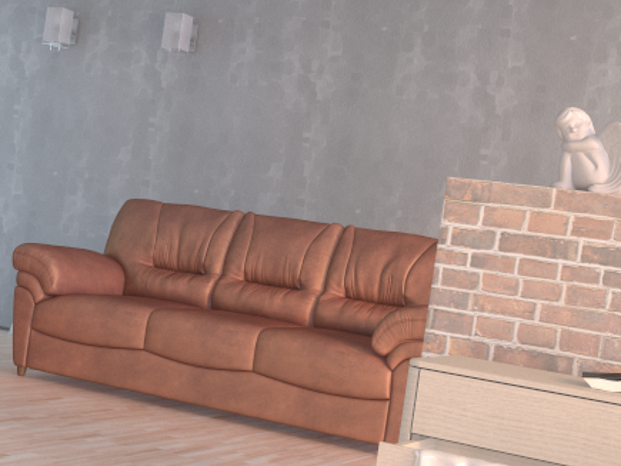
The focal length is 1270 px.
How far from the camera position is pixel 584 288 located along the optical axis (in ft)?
10.5

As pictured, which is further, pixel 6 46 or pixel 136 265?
pixel 6 46

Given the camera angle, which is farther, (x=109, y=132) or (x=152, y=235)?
(x=109, y=132)

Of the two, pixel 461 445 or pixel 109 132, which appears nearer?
pixel 461 445

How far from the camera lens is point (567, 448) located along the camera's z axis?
2725mm

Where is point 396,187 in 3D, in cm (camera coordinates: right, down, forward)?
(47, -25, 725)

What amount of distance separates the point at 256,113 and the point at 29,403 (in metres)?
2.87

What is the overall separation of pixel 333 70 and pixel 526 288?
4350mm

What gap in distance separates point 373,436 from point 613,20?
2.78m

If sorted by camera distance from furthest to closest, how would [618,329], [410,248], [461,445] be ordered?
[410,248] → [618,329] → [461,445]

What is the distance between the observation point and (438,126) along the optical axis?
7.18 m

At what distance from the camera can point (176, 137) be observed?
25.6 ft

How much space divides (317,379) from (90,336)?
1160mm

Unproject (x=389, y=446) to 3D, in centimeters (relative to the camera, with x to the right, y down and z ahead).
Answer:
(16, 44, 265)

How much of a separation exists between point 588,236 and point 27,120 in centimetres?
570

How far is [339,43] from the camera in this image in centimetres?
743

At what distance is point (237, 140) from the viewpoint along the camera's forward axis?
764cm

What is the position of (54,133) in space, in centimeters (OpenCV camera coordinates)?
(-166, -65, 814)

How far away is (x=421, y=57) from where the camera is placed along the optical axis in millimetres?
7236

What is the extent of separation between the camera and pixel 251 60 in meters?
7.64

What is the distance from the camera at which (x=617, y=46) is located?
6.84m

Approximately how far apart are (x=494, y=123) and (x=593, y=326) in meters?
3.98

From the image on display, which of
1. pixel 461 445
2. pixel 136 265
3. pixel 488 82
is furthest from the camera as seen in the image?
pixel 488 82
